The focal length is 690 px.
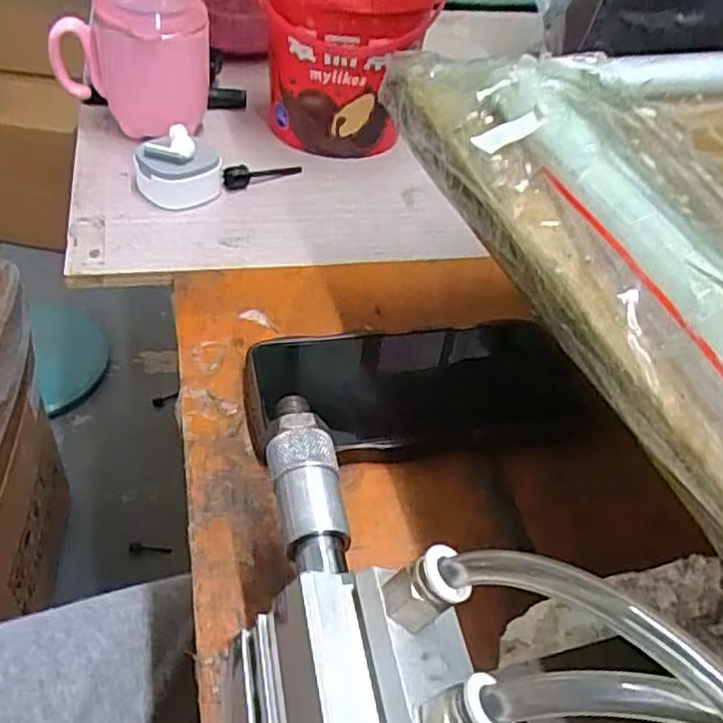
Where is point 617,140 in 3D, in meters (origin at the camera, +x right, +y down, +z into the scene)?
(0.092, -0.079, 0.256)

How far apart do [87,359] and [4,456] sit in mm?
580

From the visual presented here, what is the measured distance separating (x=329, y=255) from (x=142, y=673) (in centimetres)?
28.3

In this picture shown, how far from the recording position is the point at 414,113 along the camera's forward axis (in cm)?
30.4

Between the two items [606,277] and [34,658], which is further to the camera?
[34,658]

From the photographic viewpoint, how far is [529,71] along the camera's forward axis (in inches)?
11.10

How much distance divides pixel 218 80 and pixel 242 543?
1.481 feet

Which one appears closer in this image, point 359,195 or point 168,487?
point 359,195

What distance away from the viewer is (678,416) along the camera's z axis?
0.565 feet

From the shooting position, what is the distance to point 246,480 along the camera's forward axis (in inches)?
12.12

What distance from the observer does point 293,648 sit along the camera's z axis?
170mm

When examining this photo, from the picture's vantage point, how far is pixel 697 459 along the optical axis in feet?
0.54

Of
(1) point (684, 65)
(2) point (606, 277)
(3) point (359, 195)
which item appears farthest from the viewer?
(3) point (359, 195)

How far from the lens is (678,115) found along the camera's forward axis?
0.30m

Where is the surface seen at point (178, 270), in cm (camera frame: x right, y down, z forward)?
(-11.3, -5.5, 41.4)

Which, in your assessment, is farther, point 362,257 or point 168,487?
point 168,487

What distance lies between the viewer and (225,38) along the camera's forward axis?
624 millimetres

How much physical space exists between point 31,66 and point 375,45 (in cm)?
128.9

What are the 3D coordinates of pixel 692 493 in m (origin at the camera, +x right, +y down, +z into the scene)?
(0.075, 0.030, 0.162)

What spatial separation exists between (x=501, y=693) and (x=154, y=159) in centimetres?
39.8

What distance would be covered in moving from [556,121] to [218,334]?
20.0 cm

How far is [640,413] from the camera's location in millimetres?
178

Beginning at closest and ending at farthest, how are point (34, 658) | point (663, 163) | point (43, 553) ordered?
point (663, 163) < point (34, 658) < point (43, 553)
